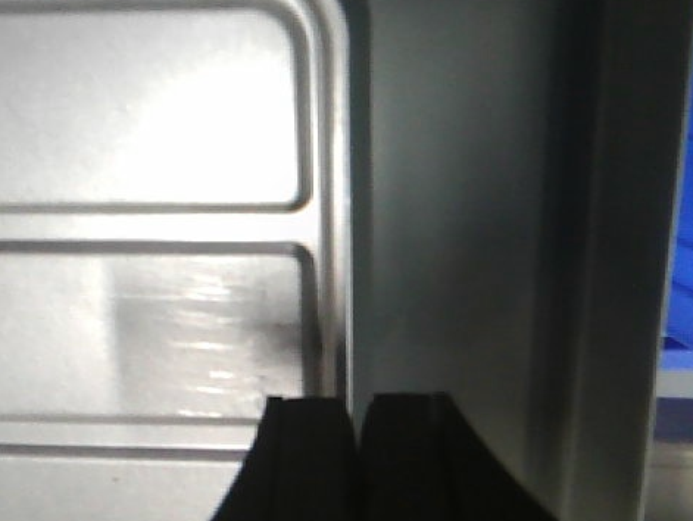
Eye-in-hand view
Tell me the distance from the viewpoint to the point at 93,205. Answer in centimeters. 14.4 cm, roughly.
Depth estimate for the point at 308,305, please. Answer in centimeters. Roughly 14.8 cm from the viewpoint.
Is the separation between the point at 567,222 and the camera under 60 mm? no
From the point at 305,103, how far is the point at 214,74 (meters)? I'd say 0.018 m.
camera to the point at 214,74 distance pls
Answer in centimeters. That's 13.4 cm.
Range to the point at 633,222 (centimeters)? Roughly 13.9 cm from the viewpoint.
